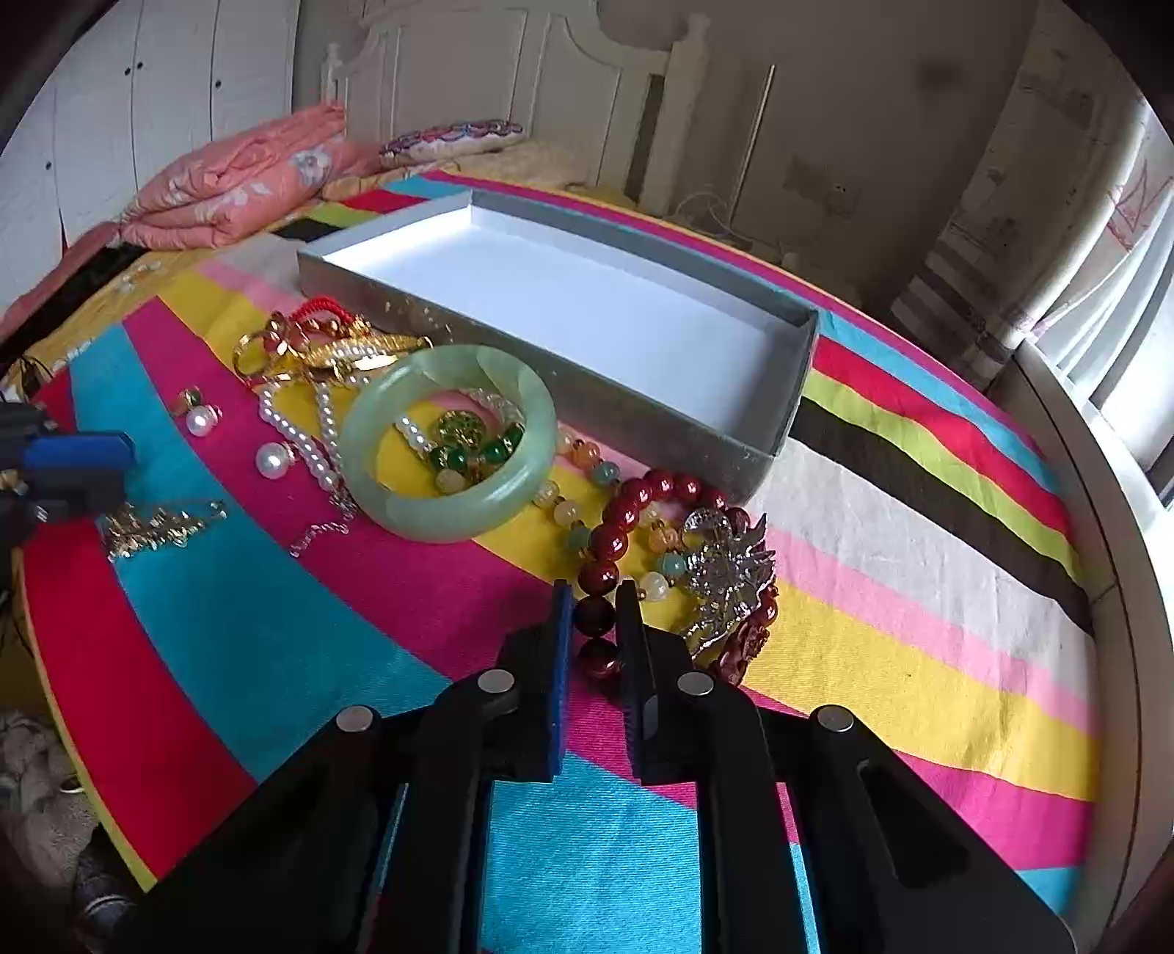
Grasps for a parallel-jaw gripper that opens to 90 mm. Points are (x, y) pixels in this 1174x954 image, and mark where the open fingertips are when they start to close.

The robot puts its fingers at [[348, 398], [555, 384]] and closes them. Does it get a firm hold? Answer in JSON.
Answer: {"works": false, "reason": "slips"}

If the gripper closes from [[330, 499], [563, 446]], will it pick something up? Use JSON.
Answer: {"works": true}

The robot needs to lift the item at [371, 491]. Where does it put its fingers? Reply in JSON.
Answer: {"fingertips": [[329, 482], [562, 449]]}

